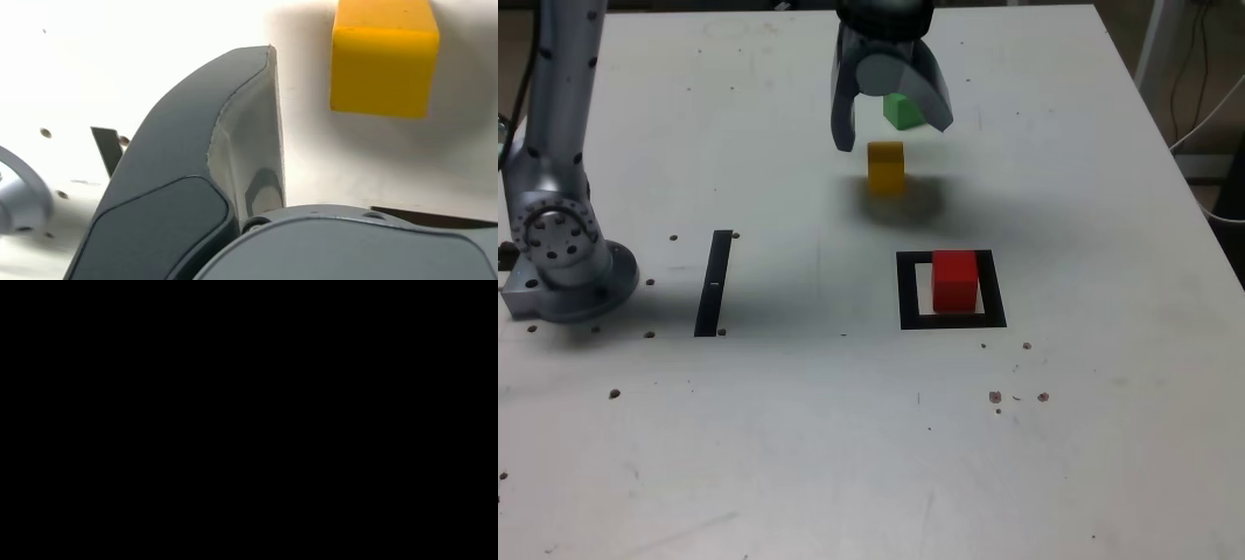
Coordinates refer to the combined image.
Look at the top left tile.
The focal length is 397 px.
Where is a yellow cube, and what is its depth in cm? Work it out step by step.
Position in the image: (385, 53)
Endpoints: (331, 51), (436, 58)
Size in the image = √((436 − 331)² + (58 − 51)²) = 105 px
True size ≈ 4.0 cm
Distance from the camera = focal length × true size / size in the image = 397 × 4.0 / 105 = 15.1 cm
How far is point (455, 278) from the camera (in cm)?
5.1
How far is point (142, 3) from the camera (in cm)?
21.1
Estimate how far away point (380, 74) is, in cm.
15.8
